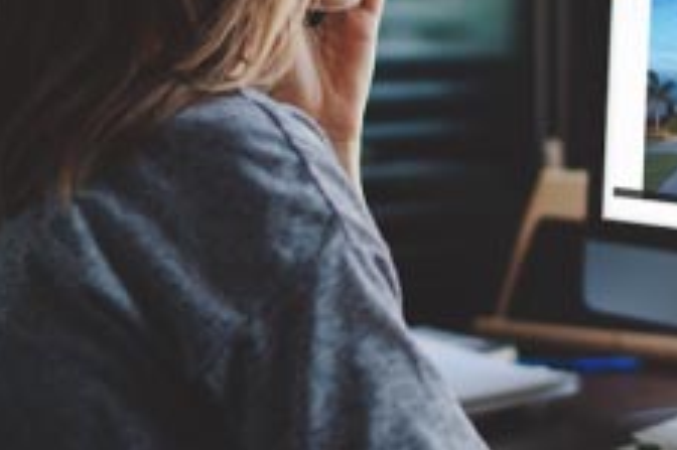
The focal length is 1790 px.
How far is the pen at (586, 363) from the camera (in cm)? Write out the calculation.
Edges: (521, 362), (639, 364)
Physical span across the view ≈ 11.4 cm
Span in the image = √((639 - 521)² + (364 - 362)²) = 118 px
Depth = focal length · physical span / span in the image = 1790 · 11.4 / 118 = 172.9 cm
